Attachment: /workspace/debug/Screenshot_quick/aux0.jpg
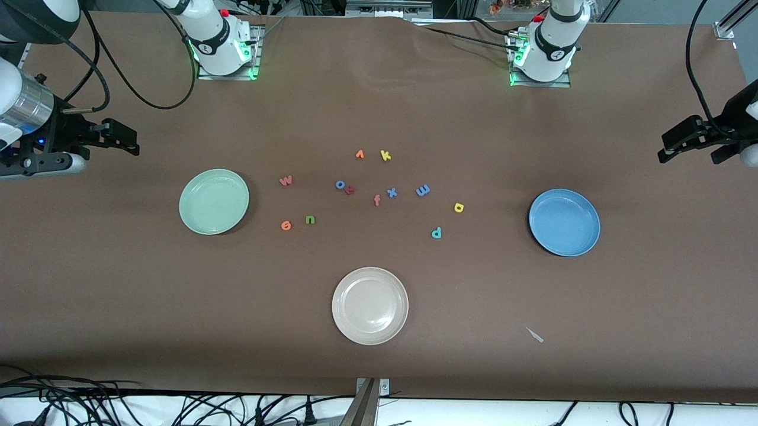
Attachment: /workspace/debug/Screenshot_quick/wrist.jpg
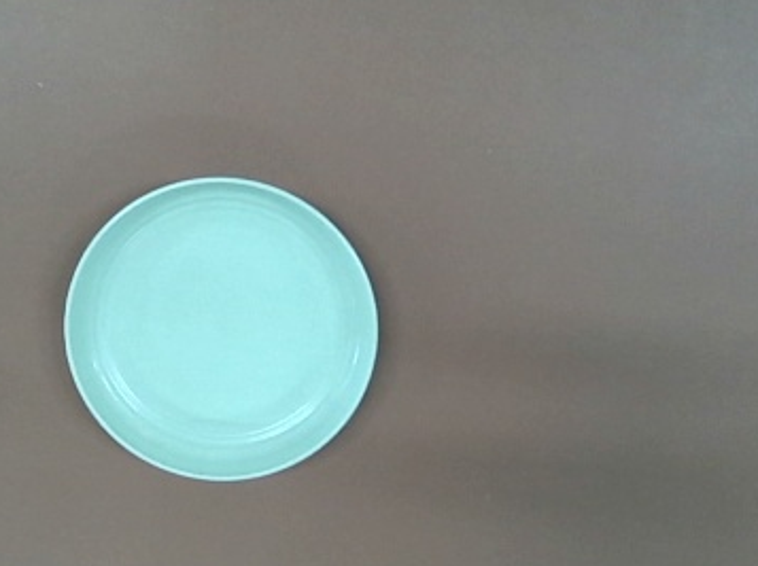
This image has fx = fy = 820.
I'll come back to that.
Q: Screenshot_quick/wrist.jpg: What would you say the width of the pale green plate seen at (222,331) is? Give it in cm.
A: 20.0 cm
